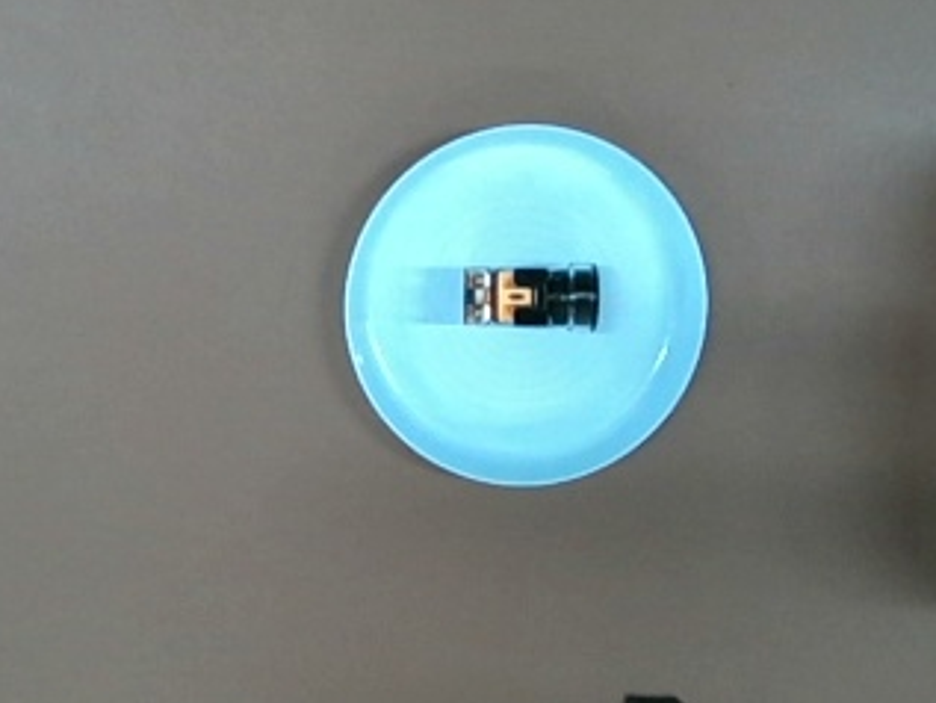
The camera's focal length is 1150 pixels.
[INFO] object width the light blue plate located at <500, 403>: 186 mm.
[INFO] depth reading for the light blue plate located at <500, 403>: 606 mm.
